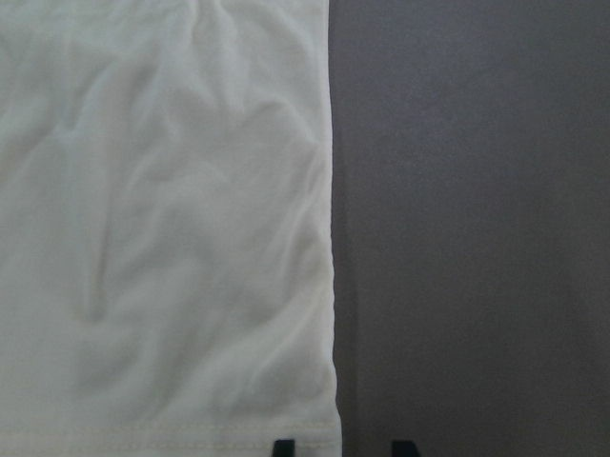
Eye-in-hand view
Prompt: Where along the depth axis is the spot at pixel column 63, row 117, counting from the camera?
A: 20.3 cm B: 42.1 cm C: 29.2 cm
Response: A

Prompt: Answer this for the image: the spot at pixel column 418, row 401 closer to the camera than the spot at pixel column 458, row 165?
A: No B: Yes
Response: B

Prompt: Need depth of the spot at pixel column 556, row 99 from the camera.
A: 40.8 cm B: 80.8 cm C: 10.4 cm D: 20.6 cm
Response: D

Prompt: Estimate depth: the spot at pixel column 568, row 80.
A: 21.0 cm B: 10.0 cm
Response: A

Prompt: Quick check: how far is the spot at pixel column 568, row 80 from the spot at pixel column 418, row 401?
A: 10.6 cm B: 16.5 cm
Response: B

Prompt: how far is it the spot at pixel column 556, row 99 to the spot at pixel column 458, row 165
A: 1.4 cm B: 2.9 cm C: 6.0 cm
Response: C

